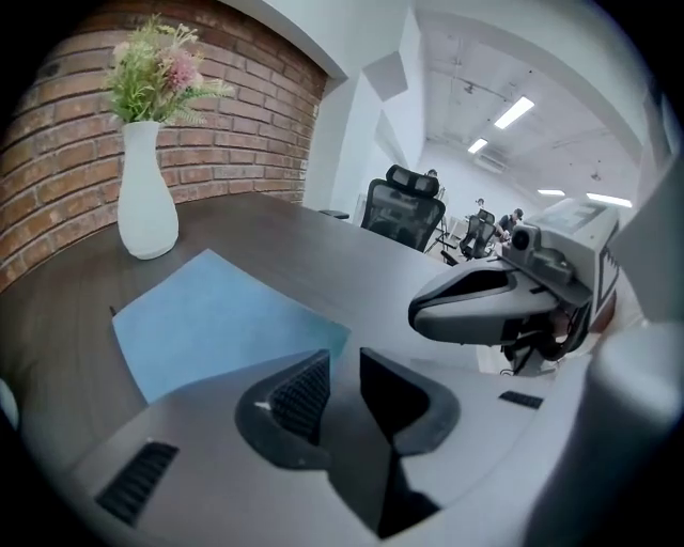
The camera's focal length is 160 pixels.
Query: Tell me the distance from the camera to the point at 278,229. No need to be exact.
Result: It's roughly 352 mm from the lens.
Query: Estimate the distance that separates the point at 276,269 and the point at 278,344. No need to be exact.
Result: Just about 124 mm.
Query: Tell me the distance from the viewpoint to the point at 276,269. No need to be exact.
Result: I'd say 235 mm.
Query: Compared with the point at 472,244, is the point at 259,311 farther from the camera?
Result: no
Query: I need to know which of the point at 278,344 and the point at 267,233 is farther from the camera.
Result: I think the point at 267,233.
